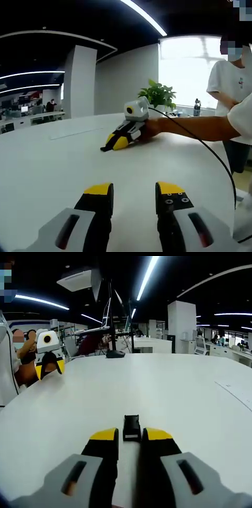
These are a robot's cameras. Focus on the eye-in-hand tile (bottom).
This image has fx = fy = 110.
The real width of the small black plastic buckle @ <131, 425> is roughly 0.020 meters.
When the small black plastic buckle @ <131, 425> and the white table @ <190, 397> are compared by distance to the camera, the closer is the small black plastic buckle.
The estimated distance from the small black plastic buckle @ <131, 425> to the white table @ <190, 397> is 0.132 meters.
